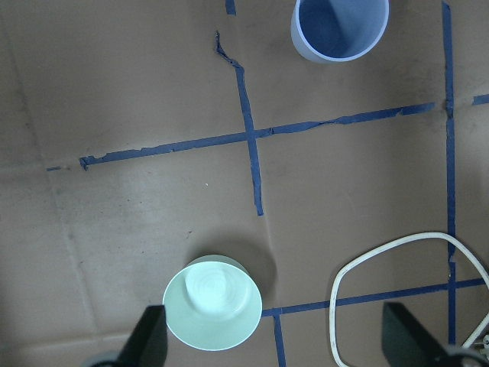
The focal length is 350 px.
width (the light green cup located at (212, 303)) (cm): 11
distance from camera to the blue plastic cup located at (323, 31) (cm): 39
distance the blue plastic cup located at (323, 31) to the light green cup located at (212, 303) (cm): 36
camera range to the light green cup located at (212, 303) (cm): 46
